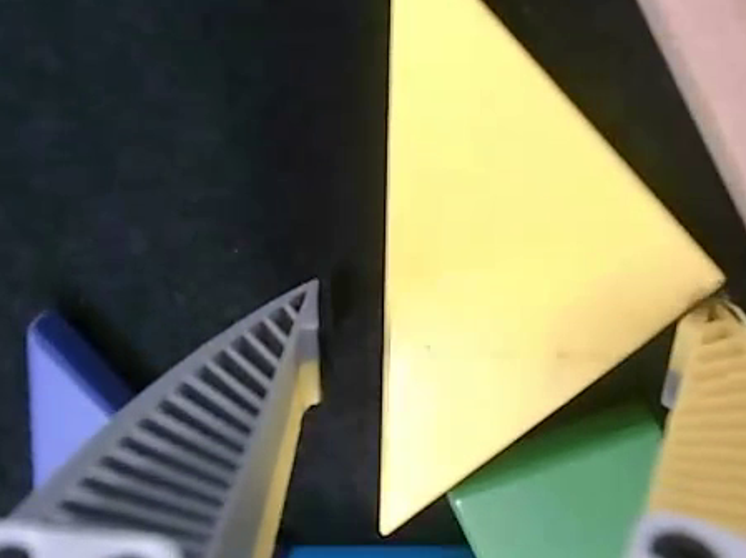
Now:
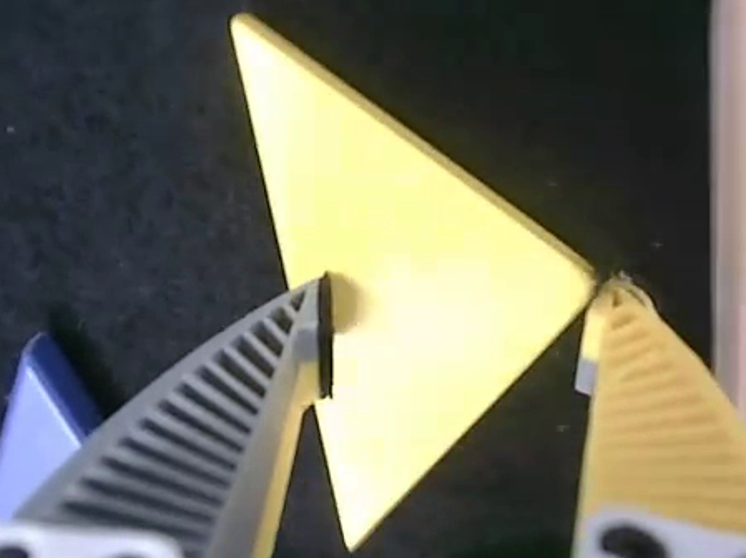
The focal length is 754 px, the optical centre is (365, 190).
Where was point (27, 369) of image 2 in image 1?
[35, 346]
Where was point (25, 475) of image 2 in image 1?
[61, 459]
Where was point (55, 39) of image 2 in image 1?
out of view
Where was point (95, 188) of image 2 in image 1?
[59, 145]
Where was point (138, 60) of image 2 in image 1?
out of view
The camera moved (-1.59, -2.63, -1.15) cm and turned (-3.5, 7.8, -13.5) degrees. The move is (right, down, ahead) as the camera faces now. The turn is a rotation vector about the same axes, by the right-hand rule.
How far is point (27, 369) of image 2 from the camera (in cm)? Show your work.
Same point in image 1: (35, 346)
Lens distortion: small
Without the rotation = (35, 346) rotated by (3.5, -7.8, 13.5) degrees = (-116, 210)
Shift in y = 210 − 369 = -159 px
Pixels from centre = 210 − 190 = 20 px
Depth = (focal length × move down − pixels from centre × move ahead) ÷ shift = (754 × (-2.63) − 20 × (-1.15)) ÷ (-159) = (-1983.02 − (-23)) ÷ (-159) = -1960.02 ÷ (-159) = 12.3 cm
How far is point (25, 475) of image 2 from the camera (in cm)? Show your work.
Same point in image 1: (61, 459)
Lens distortion: small
Without the rotation = (61, 459) rotated by (3.5, -7.8, 13.5) degrees = (-112, 332)
Shift in y = 332 − 475 = -143 px
Pixels from centre = 332 − 190 = 142 px
Depth = (focal length × move down − pixels from centre × move ahead) ÷ shift = (754 × (-2.63) − 142 × (-1.15)) ÷ (-143) = (-1983.02 − (-163.3)) ÷ (-143) = -1819.72 ÷ (-143) = 12.7 cm
